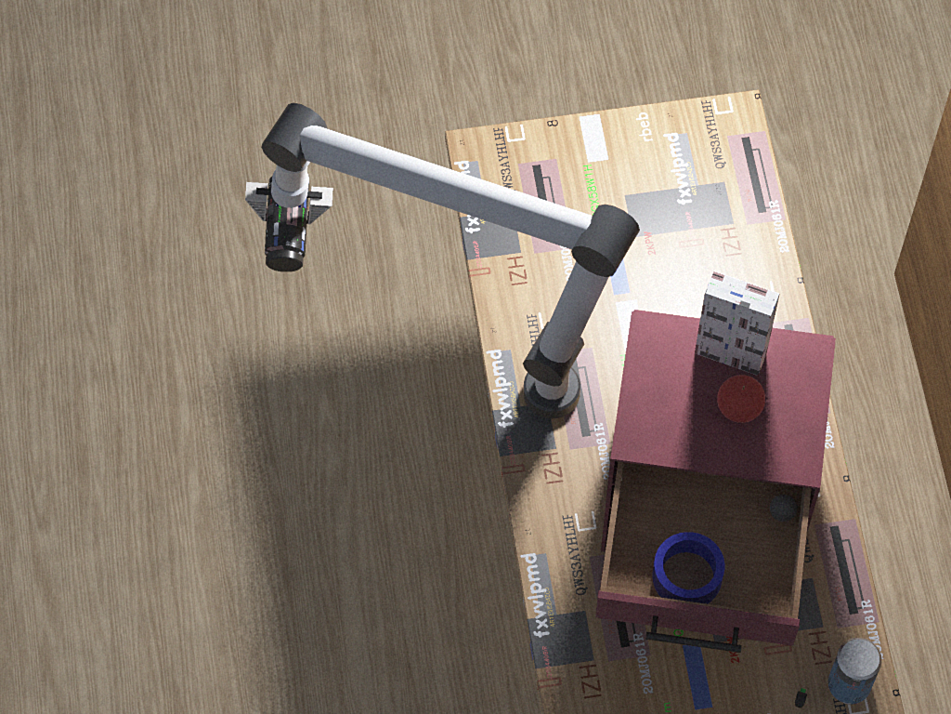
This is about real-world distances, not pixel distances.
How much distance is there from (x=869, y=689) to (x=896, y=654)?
929 mm

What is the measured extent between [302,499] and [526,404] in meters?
0.91

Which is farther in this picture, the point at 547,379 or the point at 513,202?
the point at 547,379

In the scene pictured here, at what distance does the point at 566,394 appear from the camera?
4.05 m

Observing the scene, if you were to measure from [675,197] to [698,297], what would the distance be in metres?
0.19

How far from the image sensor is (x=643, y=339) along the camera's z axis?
373.2 cm

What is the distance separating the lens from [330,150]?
3.71m

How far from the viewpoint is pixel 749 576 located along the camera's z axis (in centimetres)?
366.0

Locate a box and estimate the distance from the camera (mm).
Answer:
(736,323), 3590 mm

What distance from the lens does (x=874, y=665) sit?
12.337ft

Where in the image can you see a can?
[854,670]

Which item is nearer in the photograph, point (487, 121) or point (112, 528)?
point (112, 528)

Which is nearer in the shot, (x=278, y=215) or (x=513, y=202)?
(x=513, y=202)

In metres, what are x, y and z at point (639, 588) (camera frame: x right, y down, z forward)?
(0.236, 0.333, 3.653)

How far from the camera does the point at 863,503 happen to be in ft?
15.96

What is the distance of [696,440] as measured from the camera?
3.66 meters

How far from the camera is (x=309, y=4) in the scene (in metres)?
5.37

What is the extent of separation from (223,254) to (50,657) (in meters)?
0.90

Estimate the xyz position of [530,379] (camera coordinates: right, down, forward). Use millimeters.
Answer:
(88, 36, 4064)
